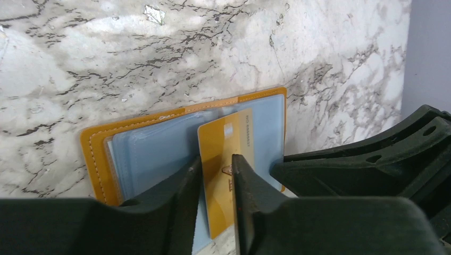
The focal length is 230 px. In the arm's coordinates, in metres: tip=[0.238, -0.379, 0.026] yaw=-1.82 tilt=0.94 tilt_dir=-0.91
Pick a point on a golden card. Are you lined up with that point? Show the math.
Golden card: at (226, 135)
Spot straight below the gripper: (214, 158)
Gap right in the picture: about 0.011 m
Gap up in the picture: about 0.013 m
Picture right, in the arm's axes = (cos(yaw), sin(yaw)) = (cos(-1.82), sin(-1.82)) = (-0.247, -0.969)
Picture up, in the arm's axes = (-sin(yaw), cos(yaw)) = (0.969, -0.247)
Move = gap right * picture right + gap up * picture up = 0.011 * (-0.247, -0.969) + 0.013 * (0.969, -0.247) = (0.010, -0.014) m
New position = tip + move = (0.238, -0.379) + (0.010, -0.014) = (0.248, -0.393) m
Length of the move = sqrt(0.010^2 + (-0.014)^2) = 0.017 m
Lined up (within 0.02 m)? 0.017 < 0.02, so yes
